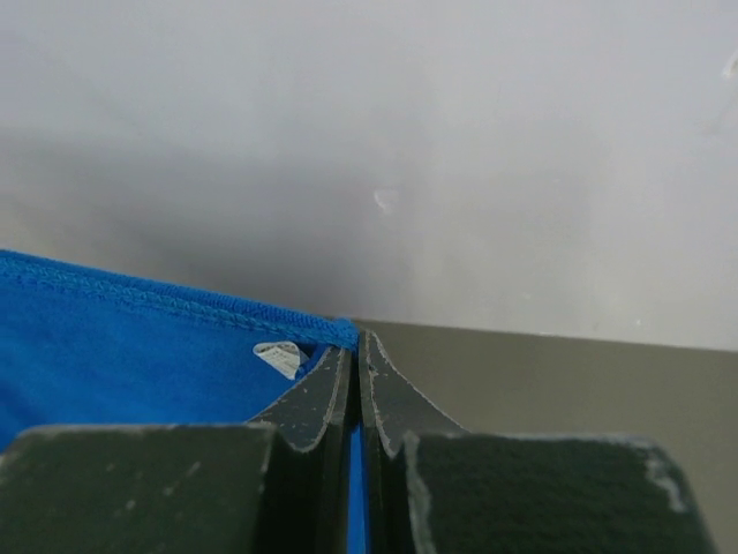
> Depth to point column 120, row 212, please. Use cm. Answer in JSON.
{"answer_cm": 30.6}
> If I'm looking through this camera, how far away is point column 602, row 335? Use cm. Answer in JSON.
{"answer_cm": 37.3}
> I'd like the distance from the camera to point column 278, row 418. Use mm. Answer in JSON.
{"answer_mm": 80}
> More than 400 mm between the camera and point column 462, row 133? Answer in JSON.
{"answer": false}
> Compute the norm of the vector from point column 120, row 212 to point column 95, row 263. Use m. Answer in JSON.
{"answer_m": 0.110}
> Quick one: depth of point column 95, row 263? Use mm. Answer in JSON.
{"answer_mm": 388}
